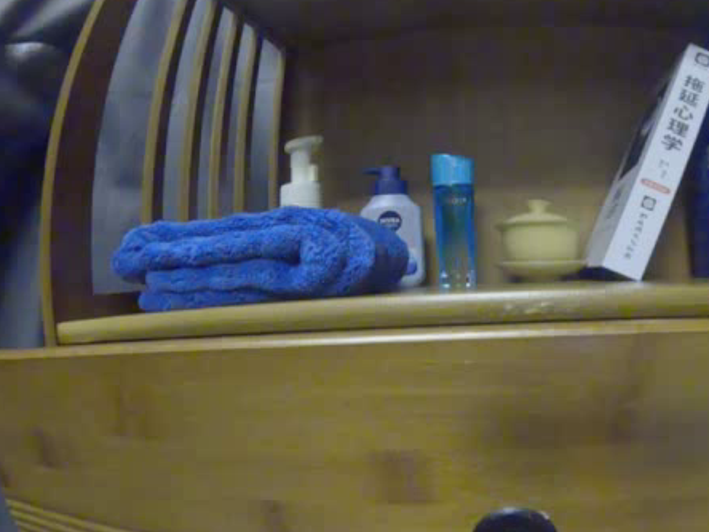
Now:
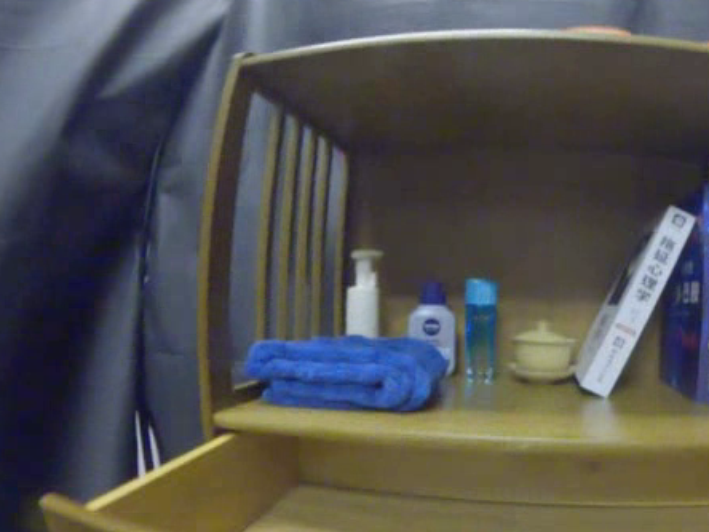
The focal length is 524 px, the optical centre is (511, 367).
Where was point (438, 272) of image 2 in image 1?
[397, 160]
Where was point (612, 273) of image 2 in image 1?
[622, 142]
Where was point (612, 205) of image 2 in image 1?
[612, 76]
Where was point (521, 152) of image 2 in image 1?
[490, 26]
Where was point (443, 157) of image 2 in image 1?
[396, 40]
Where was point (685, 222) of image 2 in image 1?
out of view
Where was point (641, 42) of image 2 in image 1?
out of view
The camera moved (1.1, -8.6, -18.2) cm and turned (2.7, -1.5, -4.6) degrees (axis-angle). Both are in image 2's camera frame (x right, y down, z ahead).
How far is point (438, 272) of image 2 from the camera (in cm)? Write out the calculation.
In image 1: (397, 160)
Lens distortion: too large to triangulate
Depth ≈ 74.0 cm
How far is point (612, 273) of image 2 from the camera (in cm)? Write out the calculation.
In image 1: (622, 142)
Lens distortion: too large to triangulate
Depth ≈ 72.9 cm
